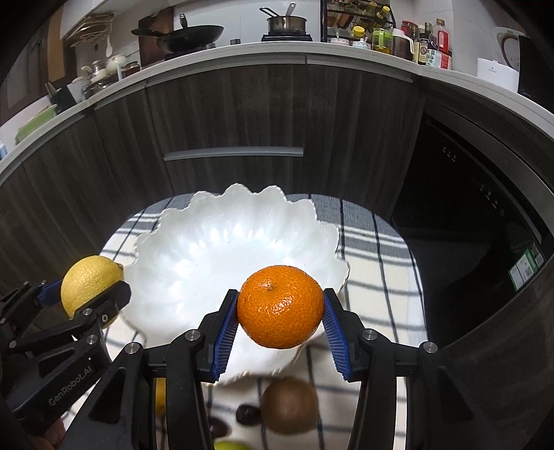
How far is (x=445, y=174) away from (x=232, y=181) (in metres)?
0.77

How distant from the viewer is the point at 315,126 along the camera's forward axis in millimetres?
643

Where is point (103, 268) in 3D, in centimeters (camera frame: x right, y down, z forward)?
(-12.3, 2.1, 11.0)

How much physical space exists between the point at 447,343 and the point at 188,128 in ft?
3.55

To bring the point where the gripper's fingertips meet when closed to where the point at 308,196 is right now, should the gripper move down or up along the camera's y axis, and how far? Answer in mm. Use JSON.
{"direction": "up", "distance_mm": 122}

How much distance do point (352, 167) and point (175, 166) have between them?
724 mm

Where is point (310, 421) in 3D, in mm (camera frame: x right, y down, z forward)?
(27, 165, 139)

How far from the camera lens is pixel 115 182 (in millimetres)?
871

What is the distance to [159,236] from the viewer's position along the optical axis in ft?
0.95

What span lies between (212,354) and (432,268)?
2.367 ft

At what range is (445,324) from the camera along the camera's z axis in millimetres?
408

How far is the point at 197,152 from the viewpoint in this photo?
2.484 feet

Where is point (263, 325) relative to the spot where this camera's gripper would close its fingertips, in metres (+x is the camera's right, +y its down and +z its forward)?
(-0.009, 0.003, -0.037)

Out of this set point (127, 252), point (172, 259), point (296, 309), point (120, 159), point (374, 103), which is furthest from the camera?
point (120, 159)

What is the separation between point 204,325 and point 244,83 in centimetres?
71.8

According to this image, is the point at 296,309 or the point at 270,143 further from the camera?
the point at 270,143

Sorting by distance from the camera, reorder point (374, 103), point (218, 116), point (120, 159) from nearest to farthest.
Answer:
point (374, 103) < point (218, 116) < point (120, 159)

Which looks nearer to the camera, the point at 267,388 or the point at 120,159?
the point at 267,388

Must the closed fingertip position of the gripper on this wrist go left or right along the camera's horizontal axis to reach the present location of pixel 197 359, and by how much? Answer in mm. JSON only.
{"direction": "left", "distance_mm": 32}

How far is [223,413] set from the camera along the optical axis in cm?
17.0

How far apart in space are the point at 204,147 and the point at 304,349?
0.77 meters

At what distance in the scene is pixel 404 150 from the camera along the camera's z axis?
0.64m

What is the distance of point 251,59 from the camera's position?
0.49m

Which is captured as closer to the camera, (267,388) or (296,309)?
(296,309)

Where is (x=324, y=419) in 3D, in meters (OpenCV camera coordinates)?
(0.048, 0.195, 0.165)

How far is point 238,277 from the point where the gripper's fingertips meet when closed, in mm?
173

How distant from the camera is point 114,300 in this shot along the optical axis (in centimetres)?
10.3
